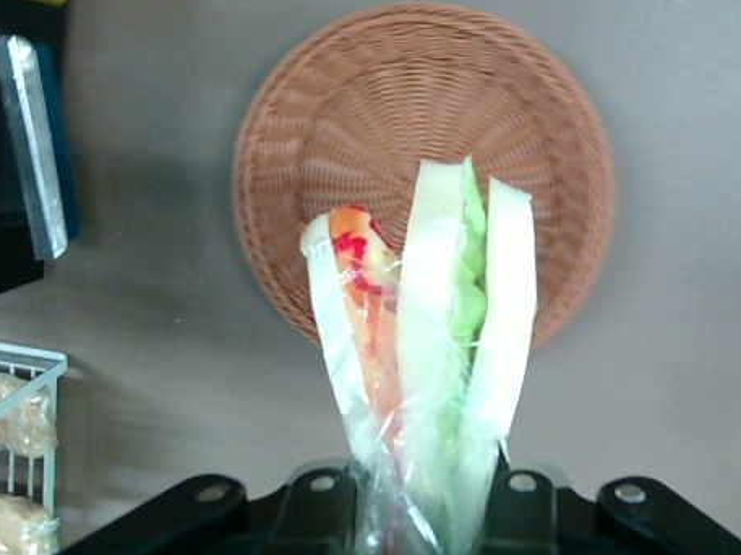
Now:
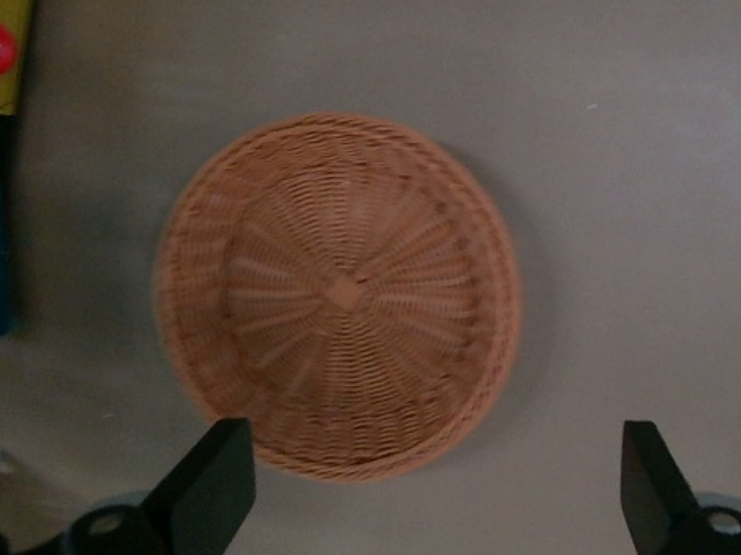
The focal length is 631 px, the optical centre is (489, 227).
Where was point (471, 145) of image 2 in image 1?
[555, 40]
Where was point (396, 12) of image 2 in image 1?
out of view
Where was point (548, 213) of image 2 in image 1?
[633, 112]
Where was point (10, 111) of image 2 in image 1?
out of view
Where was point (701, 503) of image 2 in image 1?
on the gripper
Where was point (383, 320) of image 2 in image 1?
hidden
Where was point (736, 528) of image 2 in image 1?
on the gripper
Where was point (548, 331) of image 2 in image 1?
[628, 231]
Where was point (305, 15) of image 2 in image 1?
out of view
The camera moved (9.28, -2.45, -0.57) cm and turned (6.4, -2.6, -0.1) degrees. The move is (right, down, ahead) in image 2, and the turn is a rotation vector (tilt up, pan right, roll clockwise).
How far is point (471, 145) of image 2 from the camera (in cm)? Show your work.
Match in image 1: (555, 40)
Lens distortion: small
Corrected for the turn = (555, 40) rotated by (-6.4, 2.6, 0.1) degrees = (582, 114)
Disparity in x = 582 - 471 = 111 px
Pixels from centre = 582 - 489 = 93 px
Depth = (focal length * move right - pixels from centre * move ahead) / disparity = (631 * 9.28 - 93 * (-0.57)) / 111 = (5855.68 - (-53.01)) / 111 = 5908.69 / 111 = 53.2 cm
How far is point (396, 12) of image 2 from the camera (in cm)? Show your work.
Match in image 1: out of view, so can't triangulate
Depth ~ 52.1 cm
